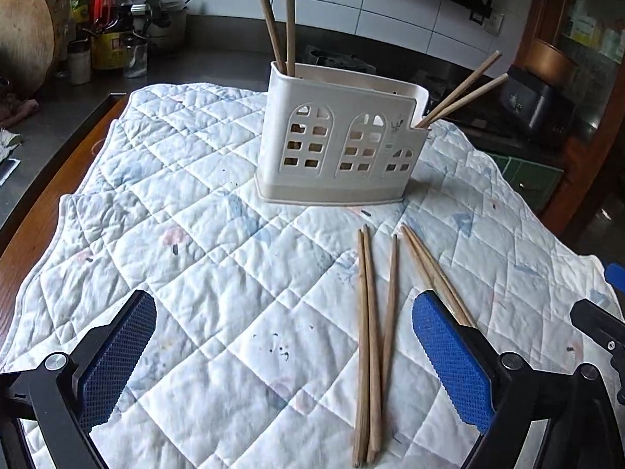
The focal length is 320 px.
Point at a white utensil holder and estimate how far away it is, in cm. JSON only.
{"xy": [340, 139], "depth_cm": 31.9}
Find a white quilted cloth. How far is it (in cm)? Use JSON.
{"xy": [227, 436], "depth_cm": 16.3}
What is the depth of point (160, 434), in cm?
15.4
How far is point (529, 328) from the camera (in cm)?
25.6
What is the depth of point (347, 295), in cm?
27.2
